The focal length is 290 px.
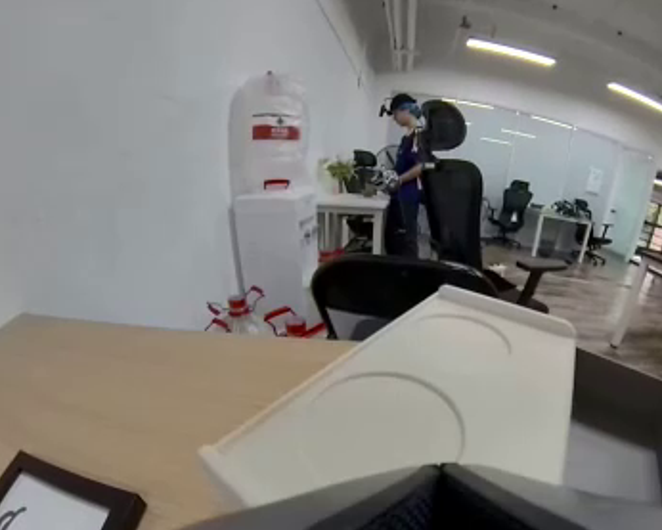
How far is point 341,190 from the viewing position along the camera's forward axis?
2.663m

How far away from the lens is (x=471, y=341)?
188 mm

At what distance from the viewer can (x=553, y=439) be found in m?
0.096

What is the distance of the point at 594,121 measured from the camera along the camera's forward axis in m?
3.385

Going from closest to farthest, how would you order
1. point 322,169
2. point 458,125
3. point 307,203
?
point 458,125 → point 307,203 → point 322,169

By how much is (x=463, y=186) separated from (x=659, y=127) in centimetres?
595.4

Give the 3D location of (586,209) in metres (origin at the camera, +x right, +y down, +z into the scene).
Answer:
(4.075, -1.174, 3.601)

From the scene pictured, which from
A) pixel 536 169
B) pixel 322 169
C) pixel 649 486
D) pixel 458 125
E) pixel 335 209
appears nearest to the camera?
pixel 649 486

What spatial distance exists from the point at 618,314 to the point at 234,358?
3186mm

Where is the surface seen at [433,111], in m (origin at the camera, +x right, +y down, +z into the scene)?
(0.326, -0.560, 0.957)

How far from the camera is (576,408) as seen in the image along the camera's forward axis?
0.170 m

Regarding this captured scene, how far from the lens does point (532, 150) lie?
3837 millimetres

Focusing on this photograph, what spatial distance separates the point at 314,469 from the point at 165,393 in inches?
8.85

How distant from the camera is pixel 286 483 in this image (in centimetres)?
9.5

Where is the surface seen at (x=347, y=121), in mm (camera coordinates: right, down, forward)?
(109, -1530, 3080)

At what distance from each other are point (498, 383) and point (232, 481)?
0.150m

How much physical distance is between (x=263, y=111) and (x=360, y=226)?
7.582 ft

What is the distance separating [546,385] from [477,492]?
4.61 inches

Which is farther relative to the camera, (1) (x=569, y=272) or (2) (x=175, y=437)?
(1) (x=569, y=272)

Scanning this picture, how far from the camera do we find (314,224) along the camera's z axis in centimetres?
146.2

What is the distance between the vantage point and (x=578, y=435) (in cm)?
14.9

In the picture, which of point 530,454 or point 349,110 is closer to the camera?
point 530,454

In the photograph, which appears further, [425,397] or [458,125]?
[458,125]
